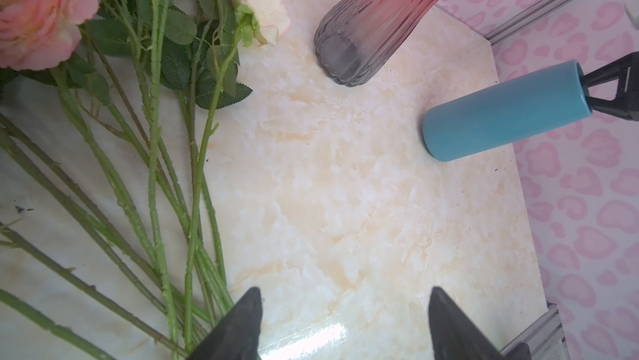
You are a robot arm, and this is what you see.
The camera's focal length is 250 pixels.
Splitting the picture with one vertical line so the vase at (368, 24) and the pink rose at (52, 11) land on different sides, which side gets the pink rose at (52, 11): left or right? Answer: left
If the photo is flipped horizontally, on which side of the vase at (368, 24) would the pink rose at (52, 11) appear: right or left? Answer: right
